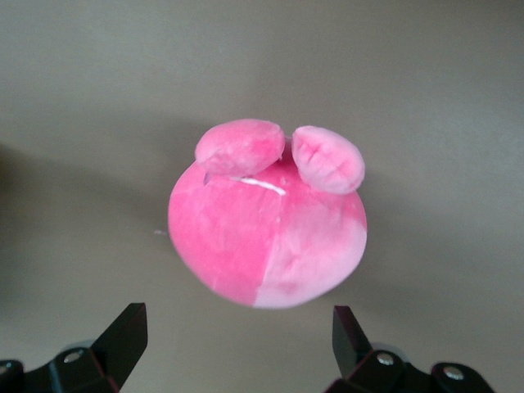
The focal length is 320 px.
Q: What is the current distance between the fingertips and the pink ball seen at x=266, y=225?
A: Around 0.081 metres, I'd say.
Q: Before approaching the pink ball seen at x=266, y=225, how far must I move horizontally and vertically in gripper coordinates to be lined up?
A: The gripper should go 0.013 metres right and 0.031 metres up.
